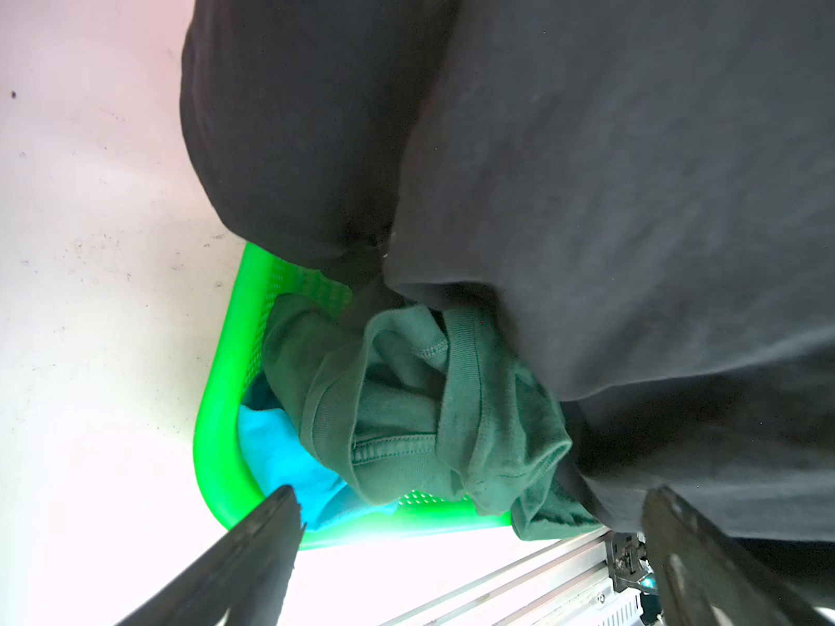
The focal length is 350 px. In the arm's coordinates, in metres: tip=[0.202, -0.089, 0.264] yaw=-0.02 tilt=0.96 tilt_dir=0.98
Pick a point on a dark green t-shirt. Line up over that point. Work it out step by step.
Dark green t-shirt: pixel (426, 406)
Spot straight below the gripper: (341, 466)
Error right in the image ≈ 0.037 m
Error up in the image ≈ 0.028 m
Image right, in the arm's axes = (cos(yaw), sin(yaw)) = (cos(-0.02), sin(-0.02)) = (1.000, -0.020)
Image up, in the arm's axes = (-sin(yaw), cos(yaw)) = (0.020, 1.000)
Move = error right × image right + error up × image up = 0.037 × (1.000, -0.020) + 0.028 × (0.020, 1.000) = (0.038, 0.027) m
New position = tip + move = (0.202, -0.089) + (0.038, 0.027) = (0.240, -0.062) m
Length of the move = √(0.038² + 0.027²) = 0.047 m
Already lined up (within 0.02 m)? 0.047 ≥ 0.02, so no
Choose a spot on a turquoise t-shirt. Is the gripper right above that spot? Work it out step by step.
Turquoise t-shirt: pixel (285, 455)
Spot straight below the gripper: (341, 466)
Error right in the image ≈ -0.015 m
Error up in the image ≈ 0.003 m
Image right, in the arm's axes = (cos(yaw), sin(yaw)) = (cos(-0.02), sin(-0.02)) = (1.000, -0.020)
Image up, in the arm's axes = (-sin(yaw), cos(yaw)) = (0.020, 1.000)
Move = error right × image right + error up × image up = -0.015 × (1.000, -0.020) + 0.003 × (0.020, 1.000) = (-0.015, 0.003) m
New position = tip + move = (0.202, -0.089) + (-0.015, 0.003) = (0.187, -0.086) m
Length of the move = √((-0.015)² + 0.003²) = 0.015 m
Lined up (within 0.02 m)? 0.015 < 0.02, so yes
